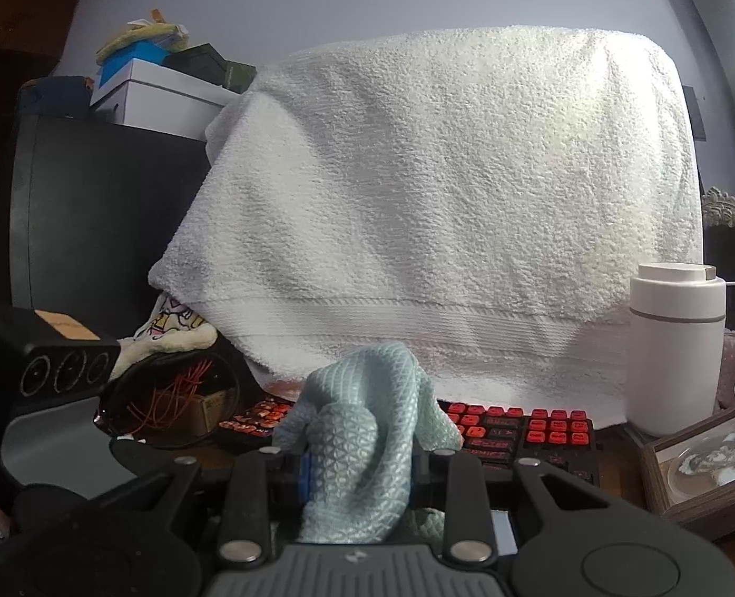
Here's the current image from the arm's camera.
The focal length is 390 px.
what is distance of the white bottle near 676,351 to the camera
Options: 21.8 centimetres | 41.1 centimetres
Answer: 21.8 centimetres
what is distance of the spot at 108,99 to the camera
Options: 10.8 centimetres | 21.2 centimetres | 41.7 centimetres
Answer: 41.7 centimetres
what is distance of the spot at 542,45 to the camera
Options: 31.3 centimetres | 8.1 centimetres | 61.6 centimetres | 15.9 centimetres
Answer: 31.3 centimetres
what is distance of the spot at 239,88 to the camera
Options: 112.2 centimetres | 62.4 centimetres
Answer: 62.4 centimetres
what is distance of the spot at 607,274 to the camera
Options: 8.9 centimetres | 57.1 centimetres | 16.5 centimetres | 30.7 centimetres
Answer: 30.7 centimetres
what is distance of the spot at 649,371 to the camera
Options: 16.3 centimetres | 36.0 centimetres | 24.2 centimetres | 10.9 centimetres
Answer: 24.2 centimetres
